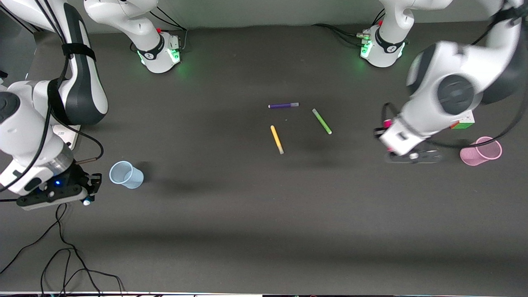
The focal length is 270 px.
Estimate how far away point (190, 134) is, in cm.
115.1
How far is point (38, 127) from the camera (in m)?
0.50
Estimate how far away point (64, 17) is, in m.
0.55
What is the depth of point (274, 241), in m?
0.99
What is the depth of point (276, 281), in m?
0.94
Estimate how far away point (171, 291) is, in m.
0.94
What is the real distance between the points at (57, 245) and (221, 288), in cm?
64.8
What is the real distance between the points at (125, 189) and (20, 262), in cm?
44.6
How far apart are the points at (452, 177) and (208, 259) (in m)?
0.97
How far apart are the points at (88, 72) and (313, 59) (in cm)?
94.4
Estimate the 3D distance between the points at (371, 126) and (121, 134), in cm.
106.8
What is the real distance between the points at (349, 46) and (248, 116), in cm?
59.2
